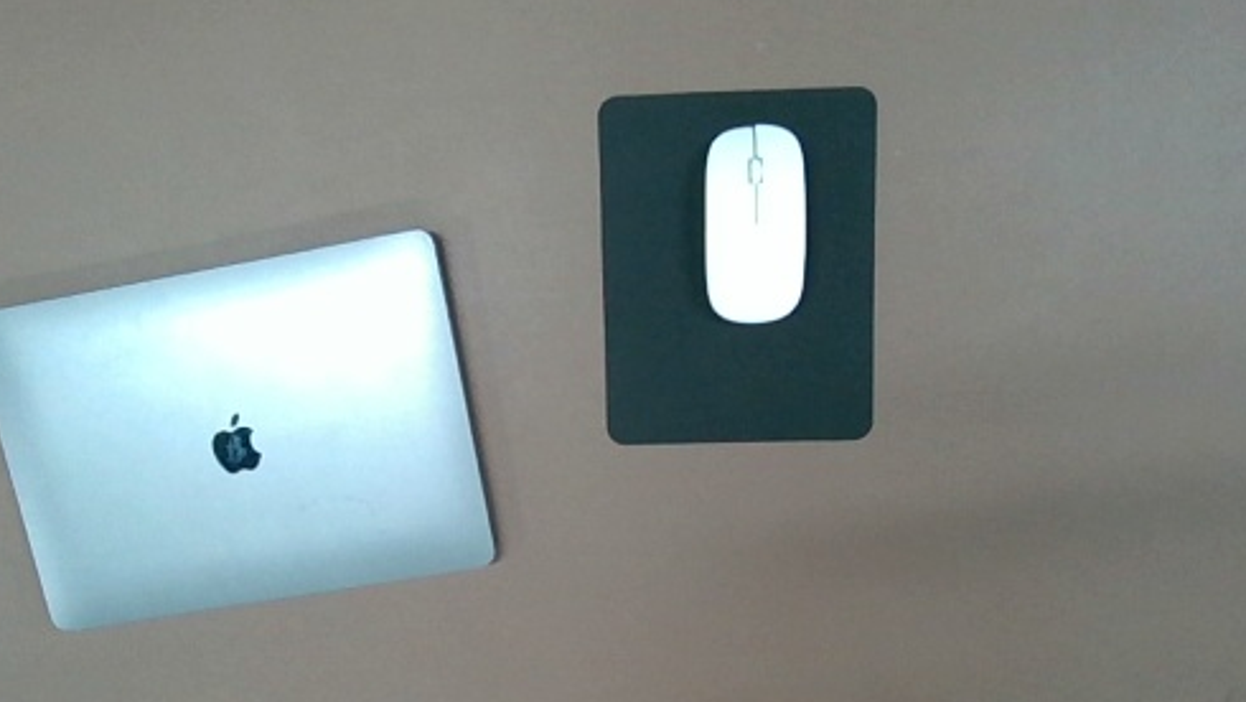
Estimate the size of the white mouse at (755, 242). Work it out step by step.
Physical size ≈ 11.2 cm
Edge pixels: (755, 125), (755, 321)
Size in the image = 321 − 125 = 196 px
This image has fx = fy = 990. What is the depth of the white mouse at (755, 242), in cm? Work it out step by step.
Depth = focal length × physical size ÷ size in the image = 990 × 11.2 ÷ 196 = 56.6 cm
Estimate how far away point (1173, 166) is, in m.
0.58
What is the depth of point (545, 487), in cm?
63.0
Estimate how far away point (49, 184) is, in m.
0.61
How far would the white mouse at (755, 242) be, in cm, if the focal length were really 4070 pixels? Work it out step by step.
Depth = focal length × physical size ÷ size in the image = 4070 × 11.2 ÷ 196 = 232.6 cm
